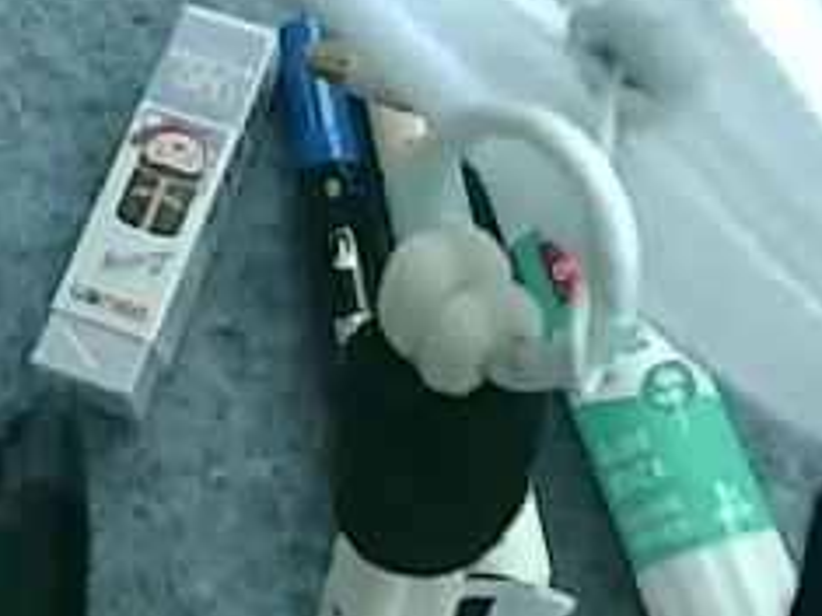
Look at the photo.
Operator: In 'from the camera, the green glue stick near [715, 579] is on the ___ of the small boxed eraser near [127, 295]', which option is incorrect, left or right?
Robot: left
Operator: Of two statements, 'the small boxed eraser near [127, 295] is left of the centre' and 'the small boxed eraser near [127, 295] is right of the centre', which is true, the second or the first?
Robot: the first
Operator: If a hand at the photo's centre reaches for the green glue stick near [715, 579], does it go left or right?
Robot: right
